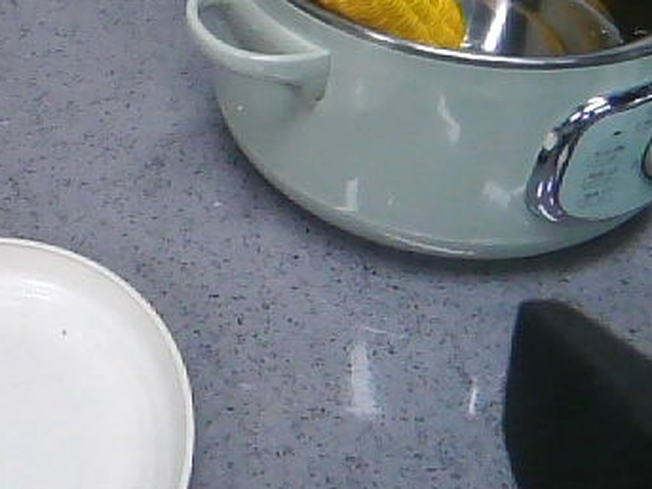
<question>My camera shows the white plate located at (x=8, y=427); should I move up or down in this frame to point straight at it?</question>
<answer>Down.</answer>
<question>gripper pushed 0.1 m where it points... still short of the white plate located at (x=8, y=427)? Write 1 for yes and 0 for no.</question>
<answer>1</answer>
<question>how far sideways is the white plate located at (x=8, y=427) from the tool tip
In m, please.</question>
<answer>Left 0.082 m.</answer>
